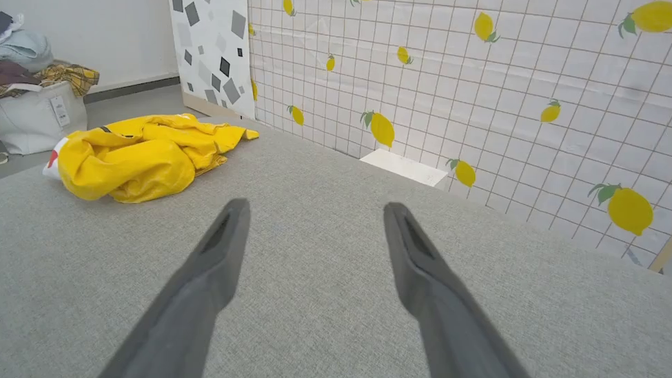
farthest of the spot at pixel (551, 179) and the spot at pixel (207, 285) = spot at pixel (551, 179)
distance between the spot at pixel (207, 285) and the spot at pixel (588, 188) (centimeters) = 87
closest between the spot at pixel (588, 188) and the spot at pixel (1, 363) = spot at pixel (1, 363)
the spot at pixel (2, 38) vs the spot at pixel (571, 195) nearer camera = spot at pixel (571, 195)
